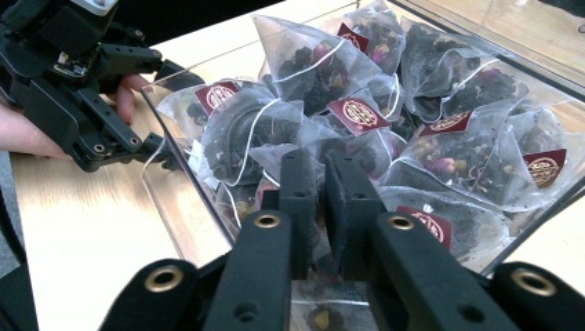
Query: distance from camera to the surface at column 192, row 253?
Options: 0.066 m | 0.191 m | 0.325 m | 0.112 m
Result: 0.191 m
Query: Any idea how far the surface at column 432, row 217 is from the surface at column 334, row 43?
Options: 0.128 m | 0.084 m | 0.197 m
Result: 0.084 m
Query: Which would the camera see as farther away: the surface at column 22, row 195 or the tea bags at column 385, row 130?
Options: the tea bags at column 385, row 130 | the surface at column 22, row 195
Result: the surface at column 22, row 195
